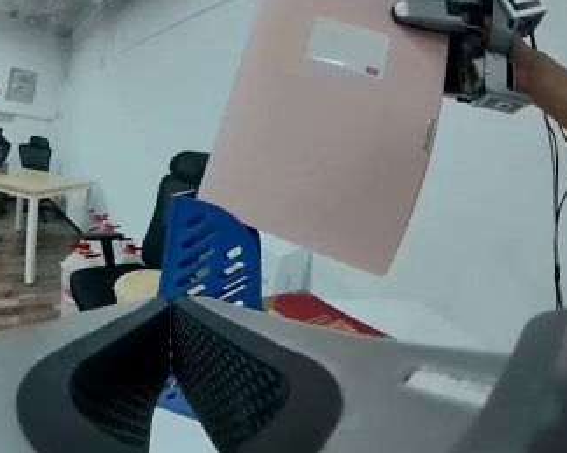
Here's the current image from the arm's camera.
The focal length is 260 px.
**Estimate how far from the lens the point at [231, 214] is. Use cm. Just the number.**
29.8

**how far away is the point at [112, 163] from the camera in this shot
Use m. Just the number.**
2.051

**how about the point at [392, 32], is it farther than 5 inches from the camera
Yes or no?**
yes

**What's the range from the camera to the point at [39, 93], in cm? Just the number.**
260.3

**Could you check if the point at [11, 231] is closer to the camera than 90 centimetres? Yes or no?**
no

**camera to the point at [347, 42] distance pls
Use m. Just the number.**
0.269

